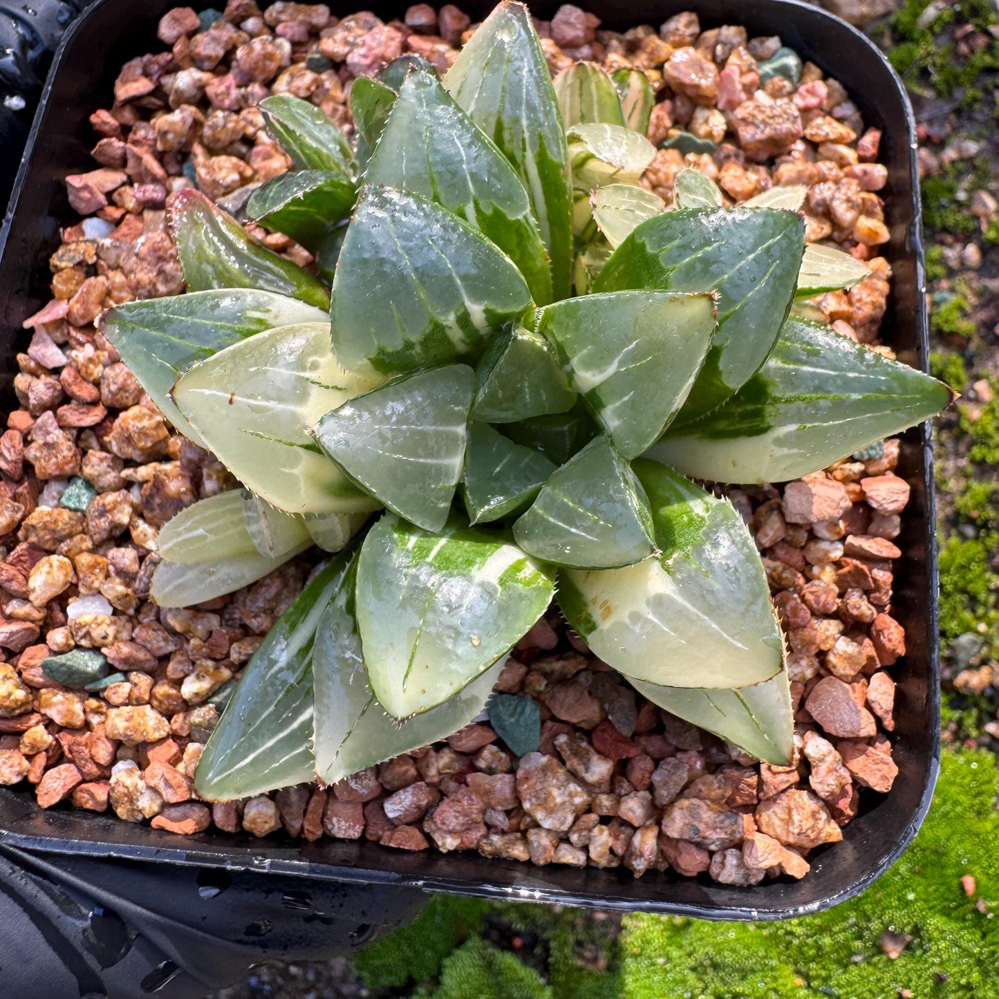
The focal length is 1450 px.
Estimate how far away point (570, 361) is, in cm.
12.1
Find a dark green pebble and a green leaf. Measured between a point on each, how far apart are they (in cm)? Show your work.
Dark green pebble: at (76, 667), depth: about 15.0 cm
Green leaf: at (805, 412), depth: about 12.8 cm
Gap in the image plane: about 7.5 cm
Depth gap = 15.0 - 12.8 = 2.2 cm
Total distance = sqrt(gap in the image plane^2 + depth gap^2) = sqrt(7.5^2 + 2.2^2) = 7.8 cm
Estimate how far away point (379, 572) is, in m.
0.120
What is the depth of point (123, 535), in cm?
15.6
